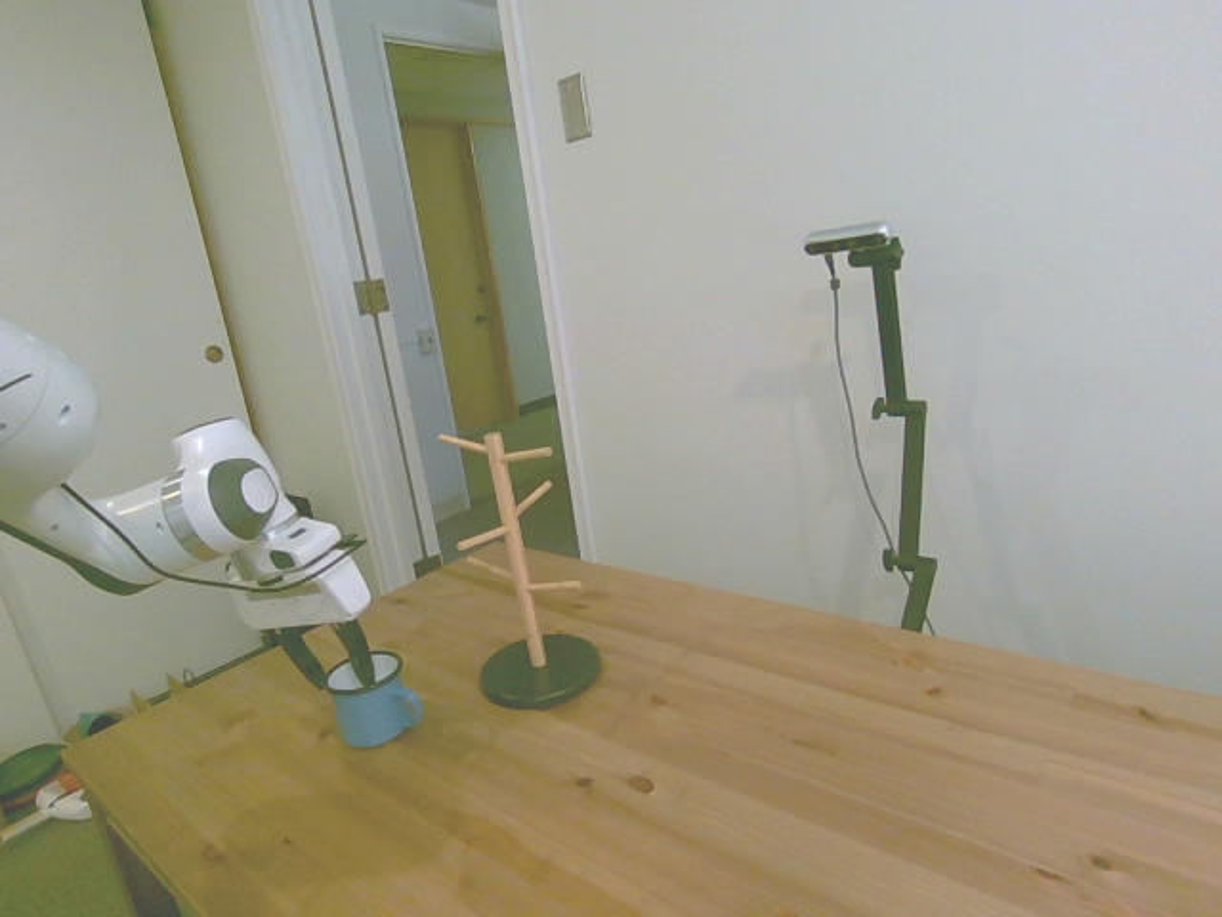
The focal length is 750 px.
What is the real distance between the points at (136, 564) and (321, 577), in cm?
17.1
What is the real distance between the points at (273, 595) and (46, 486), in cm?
34.4
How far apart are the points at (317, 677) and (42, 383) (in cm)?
52.4
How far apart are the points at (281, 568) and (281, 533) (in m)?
0.039
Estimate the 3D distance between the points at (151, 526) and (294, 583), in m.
0.176
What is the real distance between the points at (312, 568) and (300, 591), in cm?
5.9
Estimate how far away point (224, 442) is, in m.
0.790
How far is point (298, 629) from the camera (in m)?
0.923
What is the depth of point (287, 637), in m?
0.911
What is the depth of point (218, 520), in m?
0.719
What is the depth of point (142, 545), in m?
0.716
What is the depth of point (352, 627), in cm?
87.0
